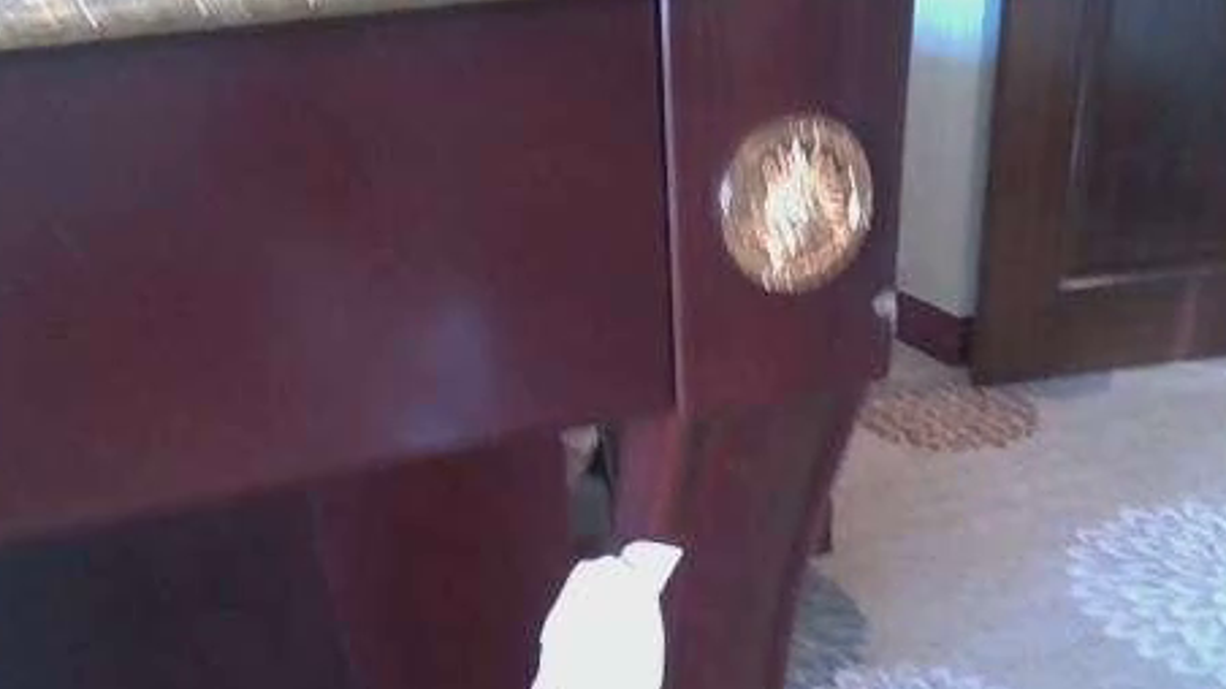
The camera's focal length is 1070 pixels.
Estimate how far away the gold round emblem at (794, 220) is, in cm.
28.0
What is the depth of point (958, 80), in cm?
178.5
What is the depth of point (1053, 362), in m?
1.875
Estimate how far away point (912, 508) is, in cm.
152.3
